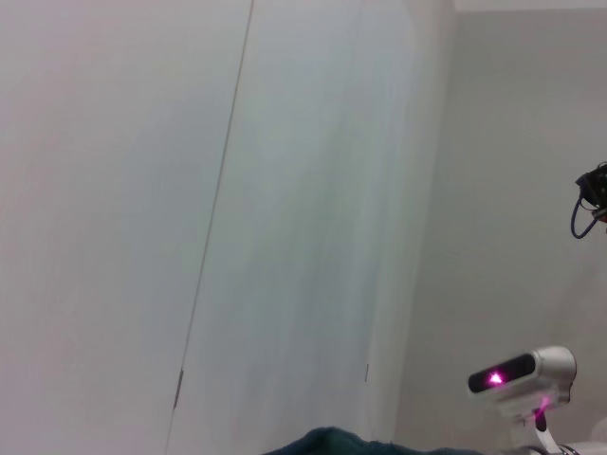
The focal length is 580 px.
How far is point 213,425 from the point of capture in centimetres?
72.8

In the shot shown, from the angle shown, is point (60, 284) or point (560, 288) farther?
point (560, 288)

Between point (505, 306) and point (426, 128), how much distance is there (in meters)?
0.482

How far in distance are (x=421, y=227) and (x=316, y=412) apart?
25.11 inches

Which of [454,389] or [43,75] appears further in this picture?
[454,389]

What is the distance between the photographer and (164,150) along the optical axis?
0.590m

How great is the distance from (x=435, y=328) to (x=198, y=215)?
0.977 m

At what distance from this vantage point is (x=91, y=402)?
542 millimetres

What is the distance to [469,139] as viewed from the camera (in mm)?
1550

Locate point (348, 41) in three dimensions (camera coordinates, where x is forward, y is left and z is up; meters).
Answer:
(0.967, -0.085, 0.315)

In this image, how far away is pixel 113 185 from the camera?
53.4 cm

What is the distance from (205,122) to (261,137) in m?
0.121

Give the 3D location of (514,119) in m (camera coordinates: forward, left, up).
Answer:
(1.529, -0.570, 0.290)

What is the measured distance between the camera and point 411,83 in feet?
4.190

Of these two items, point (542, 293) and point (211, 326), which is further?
point (542, 293)

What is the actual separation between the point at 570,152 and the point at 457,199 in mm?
295

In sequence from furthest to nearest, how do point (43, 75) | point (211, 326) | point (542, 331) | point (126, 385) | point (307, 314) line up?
point (542, 331) → point (307, 314) → point (211, 326) → point (126, 385) → point (43, 75)

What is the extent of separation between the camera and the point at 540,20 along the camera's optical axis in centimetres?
158.5

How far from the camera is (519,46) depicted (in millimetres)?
1579

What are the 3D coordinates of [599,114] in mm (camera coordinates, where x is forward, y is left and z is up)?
(1468, -760, 292)

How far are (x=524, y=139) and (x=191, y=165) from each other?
113.8 cm

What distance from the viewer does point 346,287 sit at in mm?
1069

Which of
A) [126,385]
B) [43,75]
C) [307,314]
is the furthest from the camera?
[307,314]
